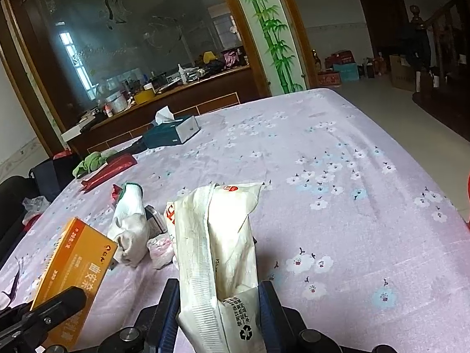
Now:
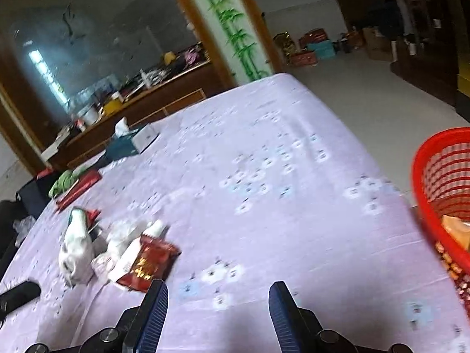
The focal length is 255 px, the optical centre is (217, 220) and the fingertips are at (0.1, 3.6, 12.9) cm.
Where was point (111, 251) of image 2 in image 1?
[173, 233]
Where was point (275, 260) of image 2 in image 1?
[362, 254]
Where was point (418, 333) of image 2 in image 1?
out of view
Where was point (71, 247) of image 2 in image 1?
[126, 222]
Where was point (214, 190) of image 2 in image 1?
[282, 186]
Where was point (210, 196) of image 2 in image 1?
[280, 191]
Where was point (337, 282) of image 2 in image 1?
[420, 274]
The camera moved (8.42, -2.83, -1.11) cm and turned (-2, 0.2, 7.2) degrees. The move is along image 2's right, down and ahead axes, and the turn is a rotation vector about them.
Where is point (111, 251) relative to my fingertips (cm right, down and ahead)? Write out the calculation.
Match in image 1: (173, 233)
Lens distortion: too large to triangulate
Estimated depth ≈ 29.8 cm
Right of the camera ≈ -13.2 cm
Down from the camera ≈ 3.9 cm
From the fingertips = (right, down, depth) - fingertips = (-13.2, 3.9, 29.8) - (0.1, 3.6, 12.9) = (-13.3, 0.3, 16.9) cm
If I closed now, would that point be between the fingertips? no
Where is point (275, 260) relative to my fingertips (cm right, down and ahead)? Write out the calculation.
Match in image 1: (362, 254)
Lens distortion: too large to triangulate
Estimated depth ≈ 21.9 cm
Right of the camera = (x - centre x) × depth / focal length = (275 - 217) × 21.9 / 255 = 5.0 cm
Down from the camera = (y - centre y) × depth / focal length = (260 - 220) × 21.9 / 255 = 3.4 cm
From the fingertips = (right, down, depth) - fingertips = (5.0, 3.4, 21.9) - (0.1, 3.6, 12.9) = (4.9, -0.2, 9.0) cm
If I closed now, would that point be between the fingertips? no
